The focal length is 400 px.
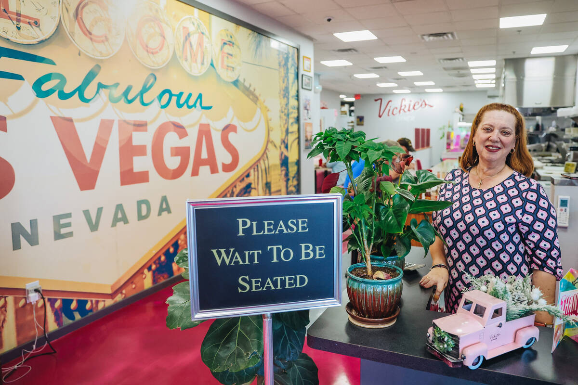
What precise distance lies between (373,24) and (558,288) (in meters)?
5.95

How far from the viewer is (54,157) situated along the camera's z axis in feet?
9.72

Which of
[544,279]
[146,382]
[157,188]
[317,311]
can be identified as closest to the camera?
[544,279]

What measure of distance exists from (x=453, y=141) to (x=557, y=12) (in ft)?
28.5

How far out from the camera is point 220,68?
15.5 feet

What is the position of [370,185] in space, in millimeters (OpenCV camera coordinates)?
(254, -22, 1239)

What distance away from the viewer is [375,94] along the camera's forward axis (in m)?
16.9

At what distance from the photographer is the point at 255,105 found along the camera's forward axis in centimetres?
540

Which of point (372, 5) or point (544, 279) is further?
point (372, 5)

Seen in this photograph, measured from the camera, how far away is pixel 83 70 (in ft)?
10.4

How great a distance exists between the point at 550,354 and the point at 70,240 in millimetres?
3163

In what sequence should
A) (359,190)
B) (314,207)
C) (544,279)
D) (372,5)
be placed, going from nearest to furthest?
(314,207) < (359,190) < (544,279) < (372,5)

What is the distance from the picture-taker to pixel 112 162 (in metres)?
3.42

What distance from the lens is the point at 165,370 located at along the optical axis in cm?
260

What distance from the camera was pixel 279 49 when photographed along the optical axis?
600cm

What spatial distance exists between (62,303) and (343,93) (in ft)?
49.3

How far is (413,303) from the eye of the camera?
1.42m

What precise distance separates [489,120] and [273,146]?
4.37 metres

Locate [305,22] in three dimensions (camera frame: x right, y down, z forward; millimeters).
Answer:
(246, -2593, 6055)

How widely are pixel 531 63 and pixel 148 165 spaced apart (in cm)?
874

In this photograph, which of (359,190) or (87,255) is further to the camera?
(87,255)

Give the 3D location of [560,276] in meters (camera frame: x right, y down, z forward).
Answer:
(1.04, 0.32, 1.52)

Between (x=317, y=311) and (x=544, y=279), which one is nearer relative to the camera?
(x=544, y=279)
